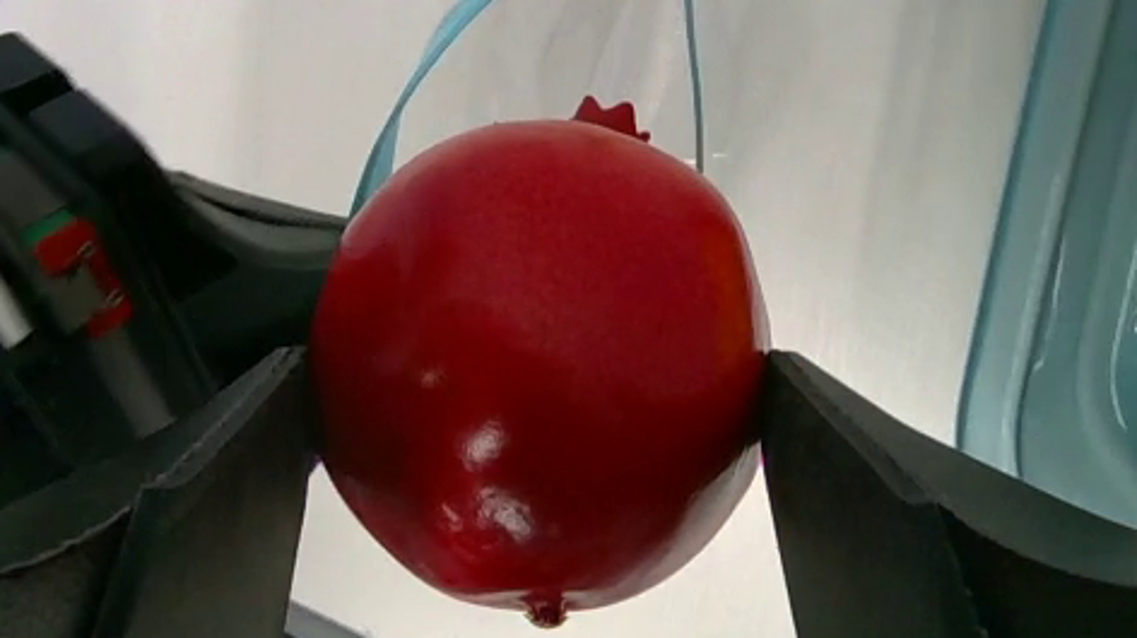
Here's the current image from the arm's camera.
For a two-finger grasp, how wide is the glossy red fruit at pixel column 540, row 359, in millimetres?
67 mm.
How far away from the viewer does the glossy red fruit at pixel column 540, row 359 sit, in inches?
4.7 in.
